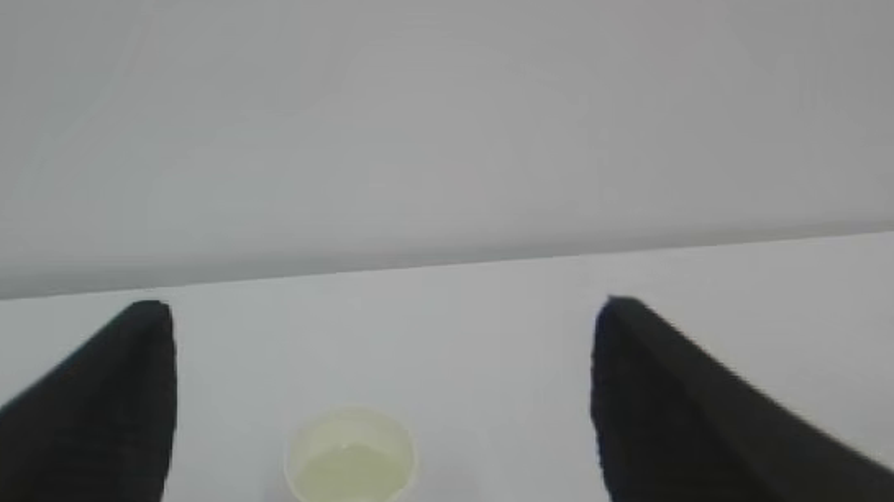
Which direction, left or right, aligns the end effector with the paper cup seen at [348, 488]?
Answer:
Left
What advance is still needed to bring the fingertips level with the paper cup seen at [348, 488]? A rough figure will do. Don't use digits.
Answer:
Twenty-two centimetres
